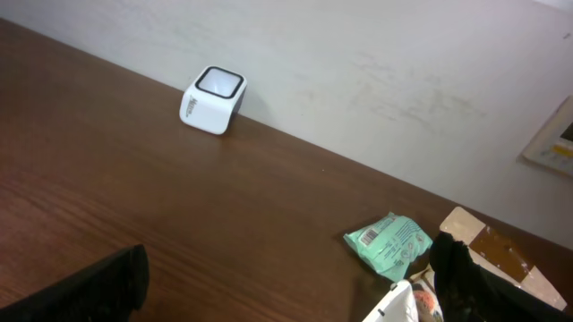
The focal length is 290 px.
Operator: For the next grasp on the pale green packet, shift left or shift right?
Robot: right
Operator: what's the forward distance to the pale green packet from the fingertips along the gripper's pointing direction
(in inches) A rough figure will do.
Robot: 9 in
